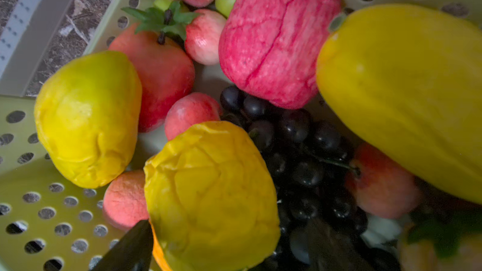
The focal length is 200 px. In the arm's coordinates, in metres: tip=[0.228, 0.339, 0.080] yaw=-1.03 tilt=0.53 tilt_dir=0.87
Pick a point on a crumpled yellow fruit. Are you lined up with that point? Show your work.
Crumpled yellow fruit: pixel (211, 200)
Spot straight below the gripper: (228, 229)
Gap right in the image ≈ -0.003 m
Gap up in the image ≈ 0.018 m
Image right, in the arm's axes = (cos(yaw), sin(yaw)) = (cos(-1.03), sin(-1.03)) = (0.515, -0.857)
Image up, in the arm's axes = (-sin(yaw), cos(yaw)) = (0.857, 0.515)
Move = gap right · image right + gap up · image up = -0.003 · (0.515, -0.857) + 0.018 · (0.857, 0.515) = (0.014, 0.012) m
Target = tip + move = (0.228, 0.339) + (0.014, 0.012) = (0.242, 0.351) m
Length of the move = √(0.014² + 0.012²) = 0.018 m
Lined up (within 0.02 m)? 0.018 < 0.02, so yes
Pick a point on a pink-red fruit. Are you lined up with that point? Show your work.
Pink-red fruit: pixel (276, 37)
Spot straight below the gripper: (228, 229)
Gap right in the image ≈ 0.023 m
Gap up in the image ≈ 0.083 m
Image right, in the arm's axes = (cos(yaw), sin(yaw)) = (cos(-1.03), sin(-1.03)) = (0.515, -0.857)
Image up, in the arm's axes = (-sin(yaw), cos(yaw)) = (0.857, 0.515)
Move = gap right · image right + gap up · image up = 0.023 · (0.515, -0.857) + 0.083 · (0.857, 0.515) = (0.083, 0.023) m
Target = tip + move = (0.228, 0.339) + (0.083, 0.023) = (0.311, 0.362) m
Length of the move = √(0.083² + 0.023²) = 0.086 m
Lined up (within 0.02 m)? 0.086 ≥ 0.02, so no
